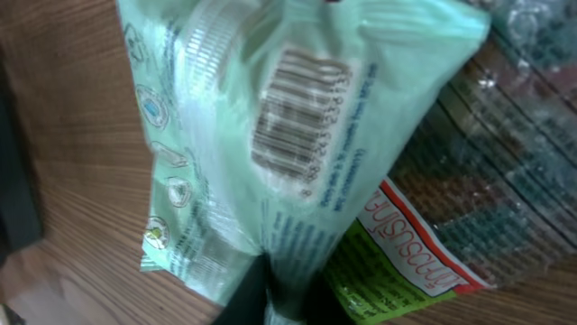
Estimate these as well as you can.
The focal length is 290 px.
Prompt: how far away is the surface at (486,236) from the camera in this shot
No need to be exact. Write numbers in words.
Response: Six centimetres.

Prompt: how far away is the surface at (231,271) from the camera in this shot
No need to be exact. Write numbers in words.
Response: Ten centimetres.

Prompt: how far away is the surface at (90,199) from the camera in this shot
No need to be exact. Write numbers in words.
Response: Twenty-two centimetres.

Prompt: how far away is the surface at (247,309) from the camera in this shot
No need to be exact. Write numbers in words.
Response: Six centimetres.

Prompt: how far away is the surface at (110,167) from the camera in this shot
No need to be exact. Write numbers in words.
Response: Nineteen centimetres.

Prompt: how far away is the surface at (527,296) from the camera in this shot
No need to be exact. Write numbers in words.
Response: Eight centimetres.

